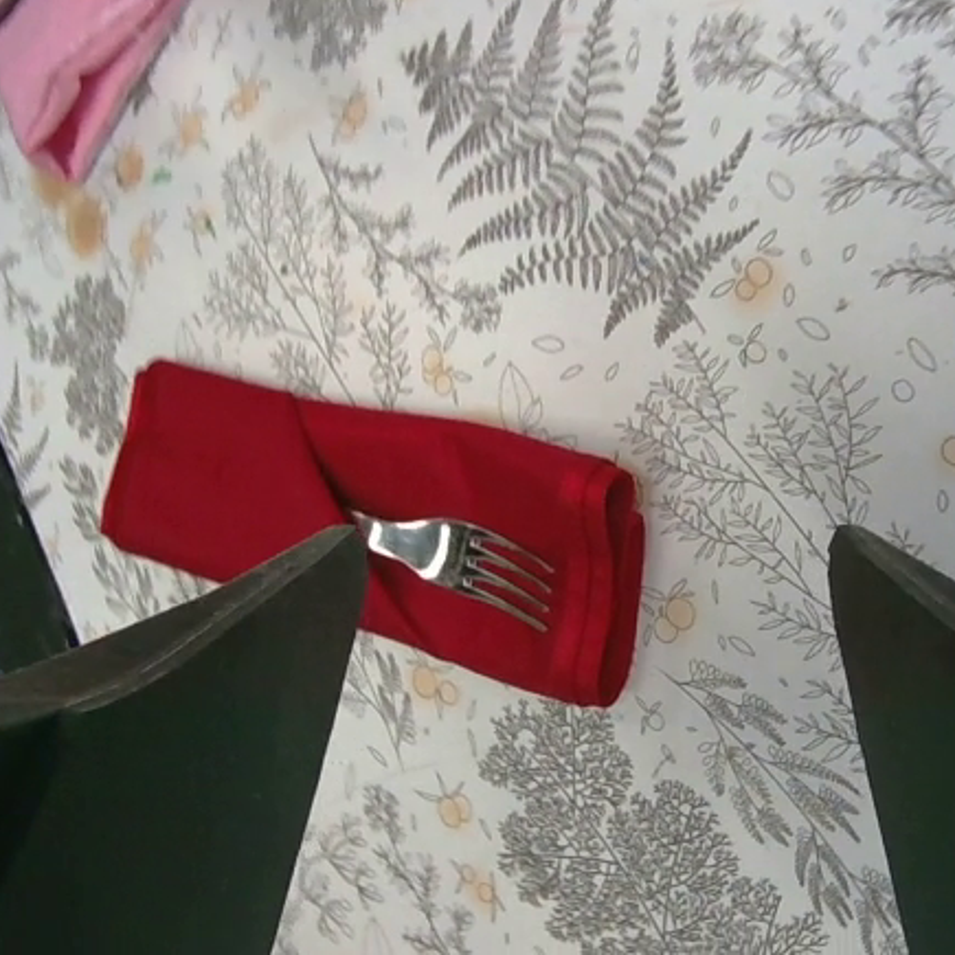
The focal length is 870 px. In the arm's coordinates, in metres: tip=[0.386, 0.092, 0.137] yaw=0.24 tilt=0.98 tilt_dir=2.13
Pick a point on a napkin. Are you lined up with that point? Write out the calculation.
Napkin: pixel (71, 49)
Where the gripper would land if lowered vertically: (776, 514)
Offset right in the picture ≈ -0.301 m
Offset up in the picture ≈ 0.198 m
Picture right, in the arm's axes = (cos(yaw), sin(yaw)) = (cos(0.24), sin(0.24)) = (0.971, 0.238)
Picture up, in the arm's axes = (-sin(yaw), cos(yaw)) = (-0.238, 0.971)
Move = offset right × picture right + offset up × picture up = -0.301 × (0.971, 0.238) + 0.198 × (-0.238, 0.971) = (-0.339, 0.121) m
Goal = tip + move = (0.386, 0.092) + (-0.339, 0.121) = (0.047, 0.213) m
Distance to move = √((-0.339)² + 0.121²) = 0.360 m
Lined up (within 0.02 m)? 0.360 ≥ 0.02, so no
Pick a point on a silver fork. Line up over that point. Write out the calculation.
Silver fork: pixel (453, 554)
Where the gripper would land if lowered vertically: (776, 514)
Offset right in the picture ≈ -0.110 m
Offset up in the picture ≈ -0.015 m
Picture right, in the arm's axes = (cos(yaw), sin(yaw)) = (cos(0.24), sin(0.24)) = (0.971, 0.238)
Picture up, in the arm's axes = (-sin(yaw), cos(yaw)) = (-0.238, 0.971)
Move = offset right × picture right + offset up × picture up = -0.110 × (0.971, 0.238) + (-0.015) × (-0.238, 0.971) = (-0.103, -0.041) m
Goal = tip + move = (0.386, 0.092) + (-0.103, -0.041) = (0.283, 0.051) m
Distance to move = √((-0.103)² + (-0.041)²) = 0.111 m
Lined up before the move (within 0.02 m)? 0.111 ≥ 0.02, so no
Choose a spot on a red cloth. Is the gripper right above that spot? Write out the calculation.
Red cloth: pixel (233, 470)
Where the gripper would land if lowered vertically: (776, 514)
Offset right in the picture ≈ -0.209 m
Offset up in the picture ≈ 0.013 m
Picture right, in the arm's axes = (cos(yaw), sin(yaw)) = (cos(0.24), sin(0.24)) = (0.971, 0.238)
Picture up, in the arm's axes = (-sin(yaw), cos(yaw)) = (-0.238, 0.971)
Move = offset right × picture right + offset up × picture up = -0.209 × (0.971, 0.238) + 0.013 × (-0.238, 0.971) = (-0.206, -0.037) m
Goal = tip + move = (0.386, 0.092) + (-0.206, -0.037) = (0.180, 0.055) m
Distance to move = √((-0.206)² + (-0.037)²) = 0.209 m
Lined up (within 0.02 m)? 0.209 ≥ 0.02, so no
